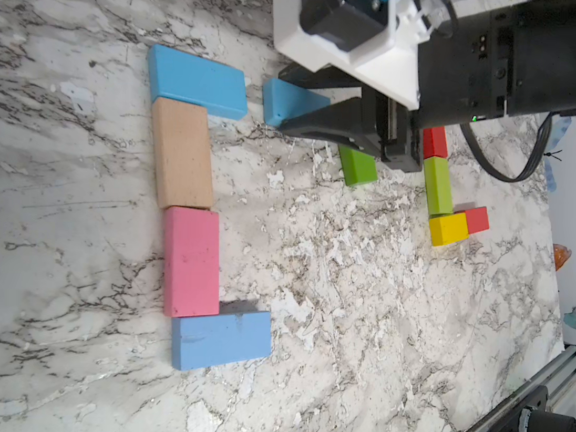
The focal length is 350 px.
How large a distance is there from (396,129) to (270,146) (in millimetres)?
102

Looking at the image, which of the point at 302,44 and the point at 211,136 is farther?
the point at 211,136

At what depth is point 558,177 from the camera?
2.250ft

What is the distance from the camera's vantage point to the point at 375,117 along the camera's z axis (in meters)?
0.213

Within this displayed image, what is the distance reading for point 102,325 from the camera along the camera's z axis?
20.0 cm

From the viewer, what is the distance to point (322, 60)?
0.584 ft

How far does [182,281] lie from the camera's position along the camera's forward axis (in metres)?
0.210

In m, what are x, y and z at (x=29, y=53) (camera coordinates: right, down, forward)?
(-0.129, -0.075, 0.206)

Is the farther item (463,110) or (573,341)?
(573,341)

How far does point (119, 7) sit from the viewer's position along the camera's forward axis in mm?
236

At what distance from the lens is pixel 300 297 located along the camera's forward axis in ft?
0.903

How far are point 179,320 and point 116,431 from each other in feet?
0.208

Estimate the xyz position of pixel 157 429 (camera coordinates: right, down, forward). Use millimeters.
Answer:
(-75, 118, 205)

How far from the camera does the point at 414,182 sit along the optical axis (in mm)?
385

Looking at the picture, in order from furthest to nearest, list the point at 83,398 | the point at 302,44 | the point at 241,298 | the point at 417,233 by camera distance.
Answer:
the point at 417,233
the point at 241,298
the point at 83,398
the point at 302,44

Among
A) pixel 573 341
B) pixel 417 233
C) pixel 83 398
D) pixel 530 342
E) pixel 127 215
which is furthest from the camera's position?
pixel 573 341

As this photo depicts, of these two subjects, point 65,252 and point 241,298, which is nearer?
point 65,252

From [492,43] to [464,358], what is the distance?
0.347 meters

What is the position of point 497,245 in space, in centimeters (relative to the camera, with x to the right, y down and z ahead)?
(31.1, 4.1, 48.7)

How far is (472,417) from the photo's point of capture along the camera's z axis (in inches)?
15.40

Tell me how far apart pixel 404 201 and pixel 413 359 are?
156mm

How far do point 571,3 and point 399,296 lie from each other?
0.820 feet

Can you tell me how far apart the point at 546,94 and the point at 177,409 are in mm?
265
